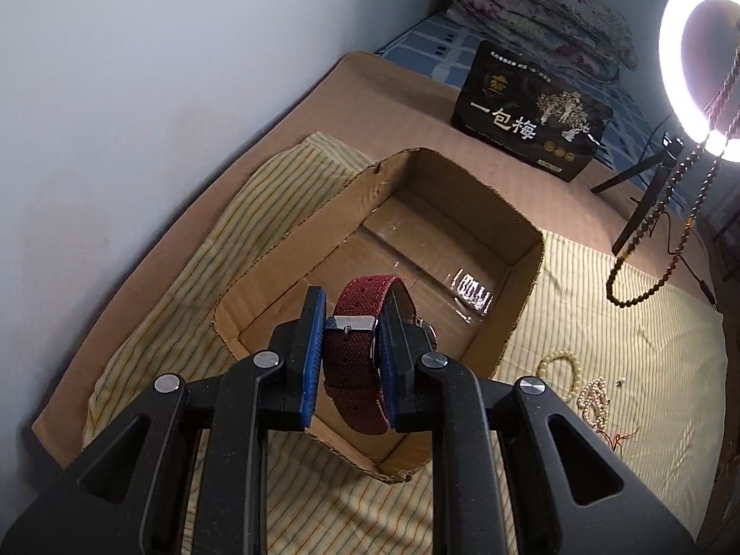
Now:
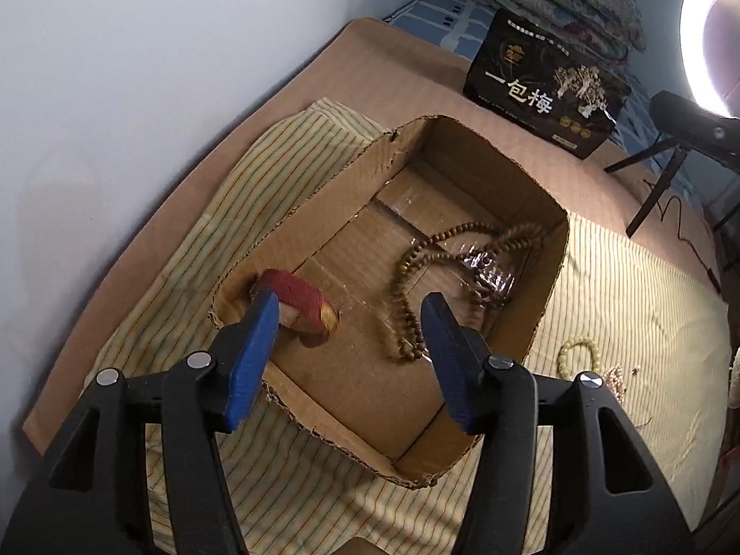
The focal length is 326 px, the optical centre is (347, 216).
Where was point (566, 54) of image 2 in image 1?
[548, 81]
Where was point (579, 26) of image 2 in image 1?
[570, 48]
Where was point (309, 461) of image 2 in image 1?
[299, 460]
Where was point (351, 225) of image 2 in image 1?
[340, 249]
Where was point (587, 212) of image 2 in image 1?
[570, 232]
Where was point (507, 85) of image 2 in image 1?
[492, 114]
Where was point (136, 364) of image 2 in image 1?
[143, 370]
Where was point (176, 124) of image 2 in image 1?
[182, 156]
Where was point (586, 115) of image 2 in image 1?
[569, 139]
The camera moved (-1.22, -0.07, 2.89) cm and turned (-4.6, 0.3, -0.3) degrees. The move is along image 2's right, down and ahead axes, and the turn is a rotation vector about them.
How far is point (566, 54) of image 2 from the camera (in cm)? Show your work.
In image 1: (548, 81)
Lens distortion: too large to triangulate
Depth ≈ 32.3 cm
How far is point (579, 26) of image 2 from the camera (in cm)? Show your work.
In image 1: (570, 48)
Lens distortion: too large to triangulate
Depth ≈ 73.5 cm
